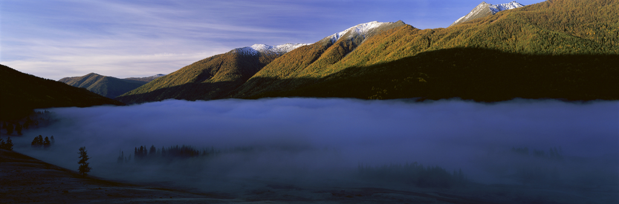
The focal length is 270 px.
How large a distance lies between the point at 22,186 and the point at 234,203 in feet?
162

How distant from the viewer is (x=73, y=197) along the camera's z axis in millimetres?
56281

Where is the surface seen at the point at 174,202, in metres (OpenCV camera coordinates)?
(-27.70, 20.57, 56.28)

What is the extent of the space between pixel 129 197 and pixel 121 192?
4.77 meters

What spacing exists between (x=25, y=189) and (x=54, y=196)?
41.2 feet

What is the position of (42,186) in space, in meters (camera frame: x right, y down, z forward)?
(-66.62, 21.08, 68.38)

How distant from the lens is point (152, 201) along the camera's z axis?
5850cm

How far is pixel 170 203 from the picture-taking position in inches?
2140

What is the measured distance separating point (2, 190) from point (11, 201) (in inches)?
631

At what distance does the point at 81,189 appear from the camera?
2672 inches

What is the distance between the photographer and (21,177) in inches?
3091

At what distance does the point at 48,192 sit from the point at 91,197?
1134cm

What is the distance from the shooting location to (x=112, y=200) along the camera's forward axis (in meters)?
57.6

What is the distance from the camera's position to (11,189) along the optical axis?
60125mm

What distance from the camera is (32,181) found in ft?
247

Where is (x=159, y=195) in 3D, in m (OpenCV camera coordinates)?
(-41.01, 25.52, 75.25)

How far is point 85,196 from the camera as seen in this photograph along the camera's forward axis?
2263 inches
